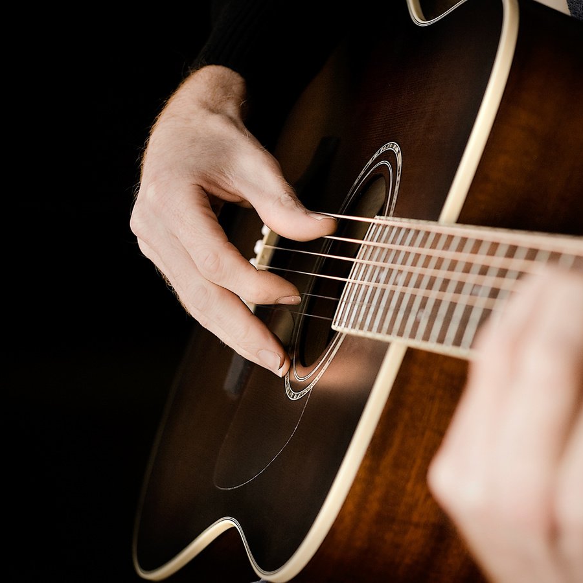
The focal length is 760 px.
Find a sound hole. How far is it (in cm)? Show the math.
Location: (337, 269)
Opposite edges: (302, 365), (378, 175)
Apparent size = √((378 − 302)² + (365 − 175)²) = 205 px
Physical size ≈ 9.8 cm
Distance = focal length × physical size ÷ apparent size = 760 × 9.8 ÷ 205 = 36.3 cm
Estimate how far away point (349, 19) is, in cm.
45.4
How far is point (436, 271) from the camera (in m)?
0.259
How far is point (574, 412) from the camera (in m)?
0.181
